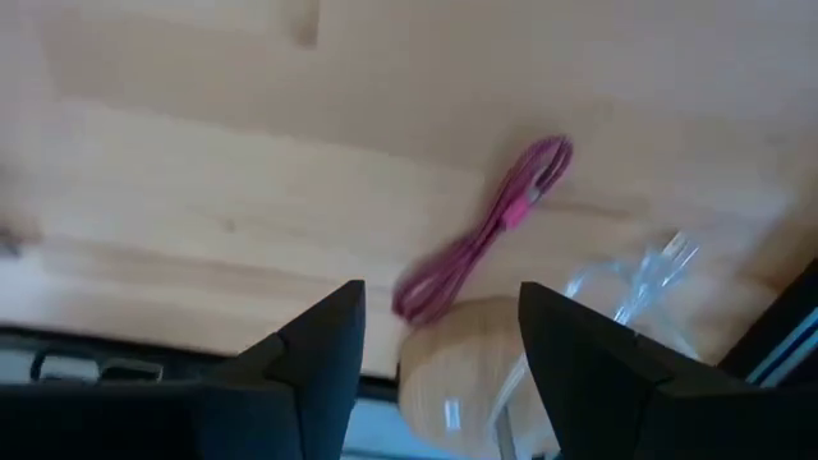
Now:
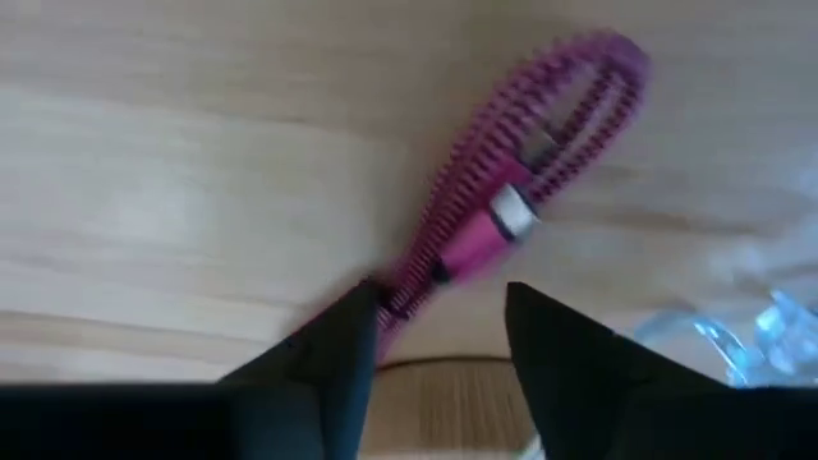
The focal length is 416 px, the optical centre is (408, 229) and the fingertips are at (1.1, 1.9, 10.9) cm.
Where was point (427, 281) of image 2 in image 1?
[493, 230]
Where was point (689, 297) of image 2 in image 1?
[606, 249]
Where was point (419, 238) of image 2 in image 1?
[492, 210]
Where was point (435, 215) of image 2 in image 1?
[501, 199]
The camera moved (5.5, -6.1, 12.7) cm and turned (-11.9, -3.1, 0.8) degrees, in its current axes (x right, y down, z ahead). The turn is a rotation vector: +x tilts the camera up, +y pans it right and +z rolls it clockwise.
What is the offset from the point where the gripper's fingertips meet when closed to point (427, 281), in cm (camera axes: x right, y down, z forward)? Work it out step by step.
Same point in image 1: (493, 230)
Lens distortion: small
Corrected for the turn = (493, 230) rotated by (11.9, 3.1, -0.8) degrees = (518, 140)
Shift in y = 140 - 281 = -141 px
Pixels from centre = 140 - 229 = -89 px
Depth = (focal length * move down - pixels from centre * move ahead) / shift = (416 * (-6.1) - (-89) * 12.7) / (-141) = (-2537.6 - (-1130.3)) / (-141) = -1407.3 / (-141) = 10.0 cm
Right of the camera = (x - centre x) * depth / focal length = (427 - 408) * 10.0 / 416 = 0.5 cm
Down from the camera = (y - centre y) * depth / focal length = (281 - 229) * 10.0 / 416 = 1.2 cm
Offset = (right, down, depth) - fingertips = (0.5, 1.2, 10.0) - (1.1, 1.9, 10.9) = (-0.6, -0.7, -0.9) cm
Would closing now pinch that exact spot? yes
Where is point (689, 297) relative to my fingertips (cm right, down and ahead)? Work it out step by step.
Same point in image 1: (606, 249)
Lens distortion: small
Corrected for the turn = (606, 249) rotated by (11.9, 3.1, -0.8) degrees = (637, 158)
Shift in y = 158 - 297 = -139 px
Pixels from centre = 158 - 229 = -71 px
Depth = (focal length * move down - pixels from centre * move ahead) / shift = (416 * (-6.1) - (-71) * 12.7) / (-139) = (-2537.6 - (-901.7)) / (-139) = -1635.9 / (-139) = 11.8 cm
Right of the camera = (x - centre x) * depth / focal length = (689 - 408) * 11.8 / 416 = 8.0 cm
Down from the camera = (y - centre y) * depth / focal length = (297 - 229) * 11.8 / 416 = 1.9 cm
Offset = (right, down, depth) - fingertips = (8.0, 1.9, 11.8) - (1.1, 1.9, 10.9) = (6.9, 0.0, 0.9) cm
Would closing now pinch that exact spot? no
